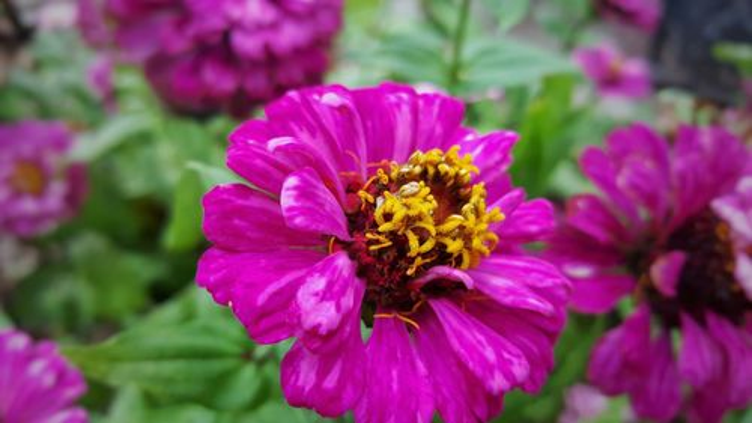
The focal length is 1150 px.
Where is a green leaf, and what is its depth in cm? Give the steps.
Pixel: (184, 357)
Edge pixels: (66, 348), (277, 368)
Size in the image = √((277 − 66)² + (368 − 348)²) = 212 px
True size ≈ 4.2 cm
Depth = focal length × true size ÷ size in the image = 1150 × 4.2 ÷ 212 = 22.8 cm
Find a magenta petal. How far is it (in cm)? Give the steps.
Pixel: (257, 288)
Edge pixels: (199, 267), (294, 300)
Size in the image = √((294 − 199)² + (300 − 267)²) = 101 px
True size ≈ 1.6 cm
Depth = focal length × true size ÷ size in the image = 1150 × 1.6 ÷ 101 = 18.2 cm
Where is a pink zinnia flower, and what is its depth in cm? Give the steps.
Pixel: (384, 256)
Edge pixels: (236, 130), (537, 389)
Size in the image = √((537 − 236)² + (389 − 130)²) = 397 px
True size ≈ 6.8 cm
Depth = focal length × true size ÷ size in the image = 1150 × 6.8 ÷ 397 = 19.7 cm
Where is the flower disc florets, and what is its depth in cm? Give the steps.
Pixel: (418, 225)
Edge pixels: (366, 300), (473, 166)
Size in the image = √((473 − 366)² + (300 − 166)²) = 171 px
True size ≈ 3.0 cm
Depth = focal length × true size ÷ size in the image = 1150 × 3.0 ÷ 171 = 20.2 cm
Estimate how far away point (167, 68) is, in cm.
30.0
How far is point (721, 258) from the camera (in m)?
0.25
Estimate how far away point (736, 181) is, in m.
0.25
